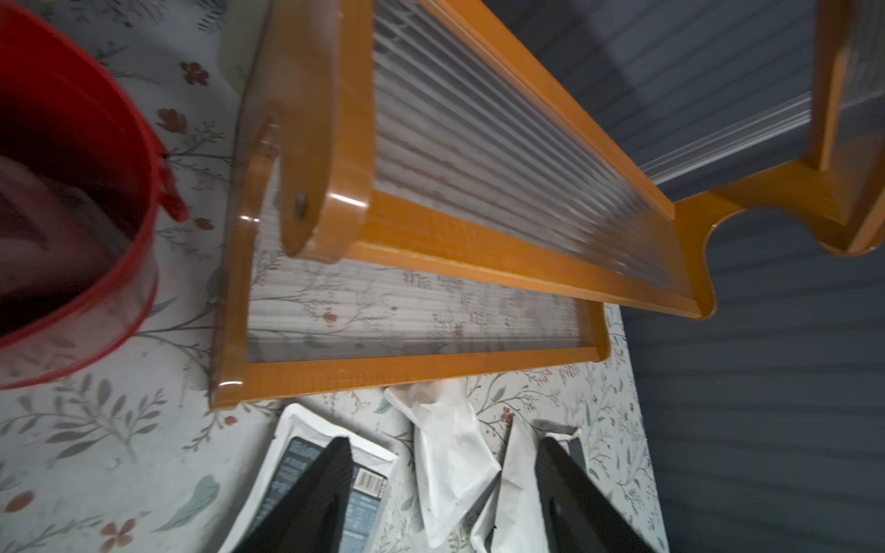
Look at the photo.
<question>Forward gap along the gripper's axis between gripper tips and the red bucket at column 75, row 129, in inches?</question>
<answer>The red bucket is 2.6 inches ahead.</answer>
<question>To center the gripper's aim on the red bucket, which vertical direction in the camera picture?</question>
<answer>It's up.</answer>
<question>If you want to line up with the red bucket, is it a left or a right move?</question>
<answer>I'd say left.</answer>
